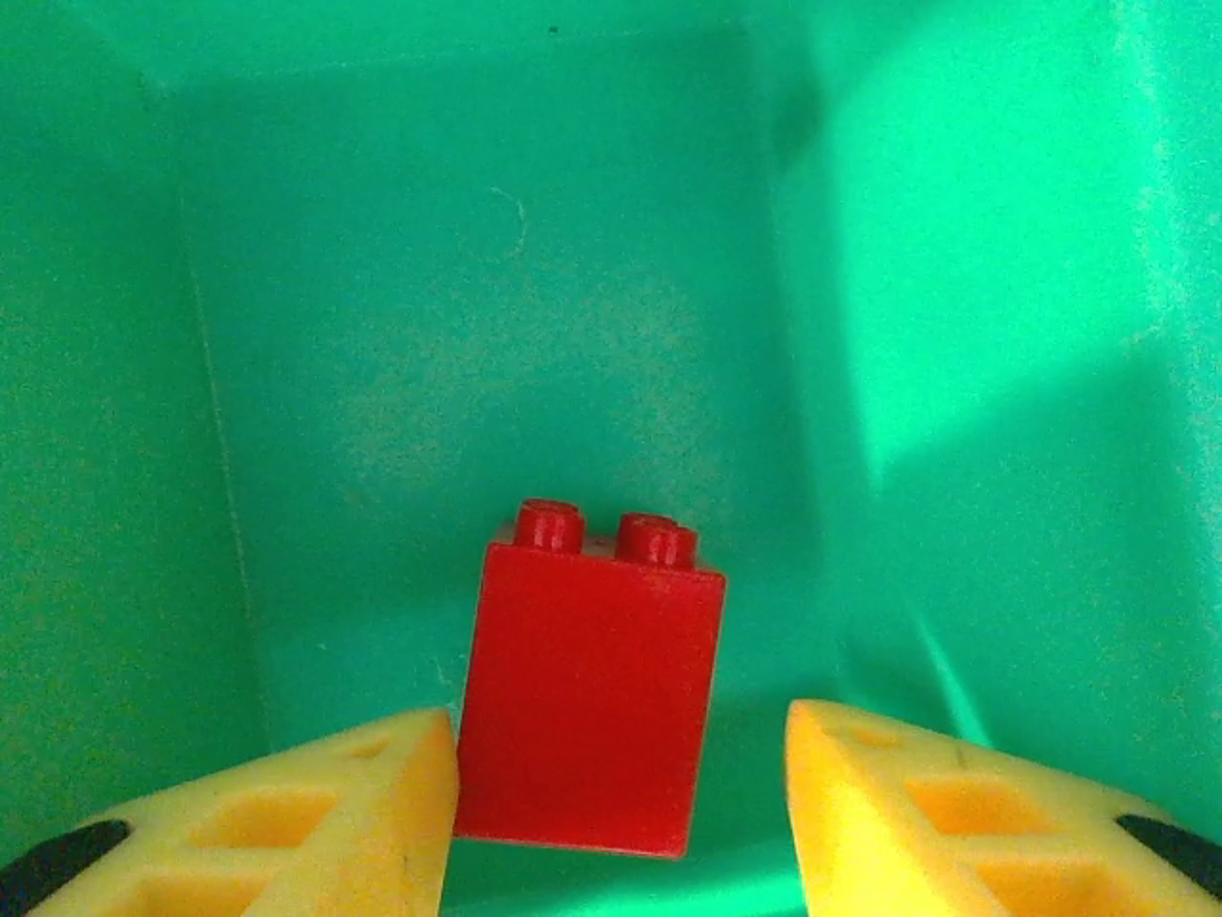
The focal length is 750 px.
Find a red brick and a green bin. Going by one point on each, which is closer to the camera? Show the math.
Red brick: at (592, 688), depth ≈ 9.6 cm
Green bin: at (478, 287), depth ≈ 12.4 cm
Compare the depths: 9.6 < 12.4
Answer: red brick
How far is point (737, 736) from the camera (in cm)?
13.0
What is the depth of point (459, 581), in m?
0.12
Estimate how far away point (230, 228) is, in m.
0.12
